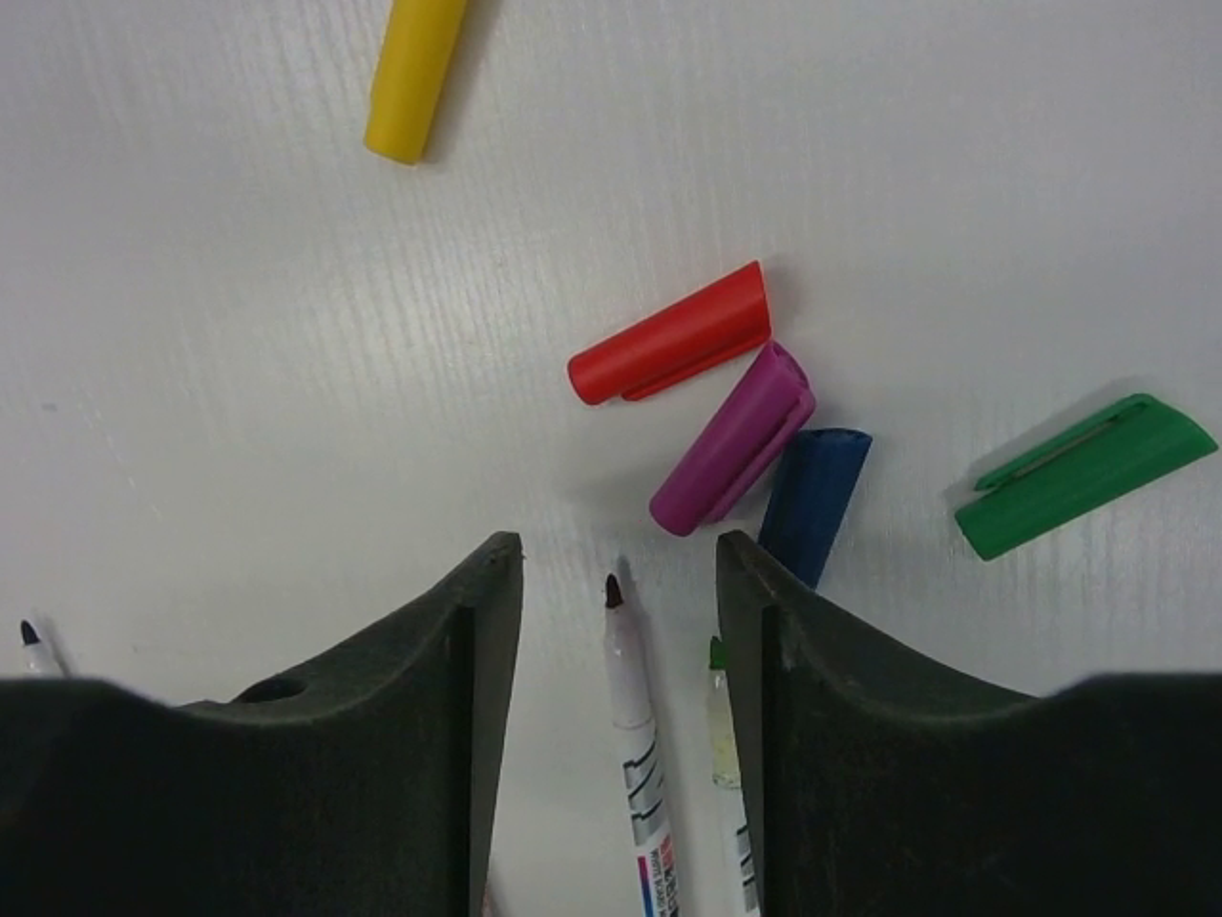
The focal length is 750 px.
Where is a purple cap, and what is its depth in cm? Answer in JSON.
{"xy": [770, 402], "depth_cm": 13.9}
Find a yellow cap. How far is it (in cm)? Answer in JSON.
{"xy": [422, 29], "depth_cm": 13.5}
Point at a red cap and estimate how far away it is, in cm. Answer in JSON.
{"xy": [718, 323], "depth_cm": 13.8}
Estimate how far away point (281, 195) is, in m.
0.160
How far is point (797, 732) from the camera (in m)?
0.081
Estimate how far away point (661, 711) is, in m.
0.174
